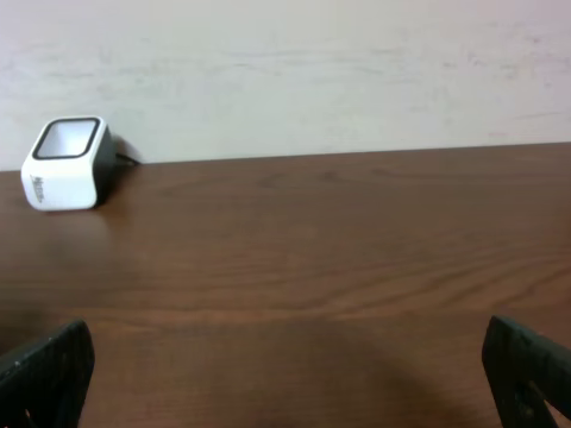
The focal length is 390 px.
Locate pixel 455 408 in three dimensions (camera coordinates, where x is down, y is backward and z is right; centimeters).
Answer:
(12.5, -24.8, 10.9)

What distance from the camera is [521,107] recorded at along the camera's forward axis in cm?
58.7

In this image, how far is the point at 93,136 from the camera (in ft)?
1.62

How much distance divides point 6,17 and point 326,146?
0.47m

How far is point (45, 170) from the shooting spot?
1.512ft

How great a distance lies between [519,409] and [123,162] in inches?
24.24

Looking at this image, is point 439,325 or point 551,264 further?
point 551,264

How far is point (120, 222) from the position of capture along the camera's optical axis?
45.5cm

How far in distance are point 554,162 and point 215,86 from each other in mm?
499

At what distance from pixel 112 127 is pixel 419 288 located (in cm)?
48.8

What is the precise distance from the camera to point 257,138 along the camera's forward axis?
595mm

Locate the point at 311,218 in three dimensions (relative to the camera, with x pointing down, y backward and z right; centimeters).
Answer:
(0.5, -44.7, 3.0)

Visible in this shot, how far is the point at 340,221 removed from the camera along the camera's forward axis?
0.44m

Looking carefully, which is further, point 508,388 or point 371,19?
point 371,19

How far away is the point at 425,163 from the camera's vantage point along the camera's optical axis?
562 mm

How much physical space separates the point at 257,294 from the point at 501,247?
0.819 ft

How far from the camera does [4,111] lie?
55.9 centimetres

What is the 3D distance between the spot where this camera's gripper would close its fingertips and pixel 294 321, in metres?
0.23

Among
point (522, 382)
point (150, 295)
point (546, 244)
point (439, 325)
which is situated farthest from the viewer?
point (546, 244)

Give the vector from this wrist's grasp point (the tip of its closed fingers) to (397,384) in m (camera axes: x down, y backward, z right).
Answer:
(0.083, -0.169, 0.078)

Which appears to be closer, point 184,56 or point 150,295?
point 150,295

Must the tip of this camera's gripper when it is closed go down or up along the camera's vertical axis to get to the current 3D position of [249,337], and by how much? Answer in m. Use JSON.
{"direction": "down", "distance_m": 0.063}

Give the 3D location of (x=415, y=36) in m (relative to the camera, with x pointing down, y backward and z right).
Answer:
(-0.246, -0.531, 0.180)

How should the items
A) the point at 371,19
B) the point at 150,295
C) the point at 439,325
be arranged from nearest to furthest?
1. the point at 439,325
2. the point at 150,295
3. the point at 371,19

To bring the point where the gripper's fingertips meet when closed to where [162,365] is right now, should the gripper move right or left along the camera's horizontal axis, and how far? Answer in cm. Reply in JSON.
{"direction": "left", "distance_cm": 9.0}

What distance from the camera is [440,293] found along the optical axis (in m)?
0.34

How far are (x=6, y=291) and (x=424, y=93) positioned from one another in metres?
0.57
